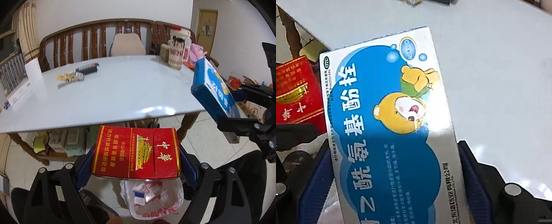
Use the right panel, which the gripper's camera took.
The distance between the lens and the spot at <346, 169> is 4 inches.
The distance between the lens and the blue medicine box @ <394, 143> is 4 inches.
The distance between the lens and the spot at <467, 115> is 10 inches.
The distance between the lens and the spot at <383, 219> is 4 inches.
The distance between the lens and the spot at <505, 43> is 14 inches.
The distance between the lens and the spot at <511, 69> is 12 inches.
